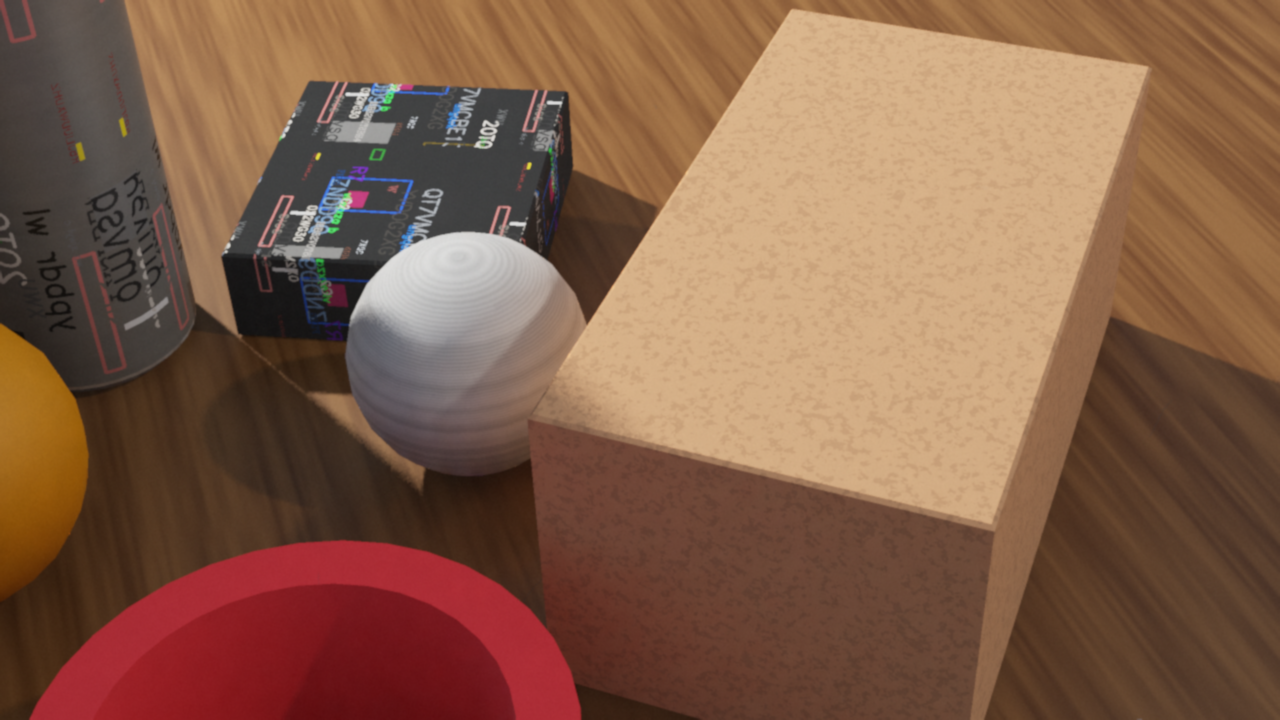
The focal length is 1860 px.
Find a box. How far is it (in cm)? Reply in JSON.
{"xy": [839, 381], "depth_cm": 35.1}
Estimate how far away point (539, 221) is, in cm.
49.1
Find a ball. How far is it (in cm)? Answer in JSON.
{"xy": [460, 350], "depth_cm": 40.5}
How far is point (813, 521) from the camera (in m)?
0.335
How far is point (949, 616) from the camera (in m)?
0.338
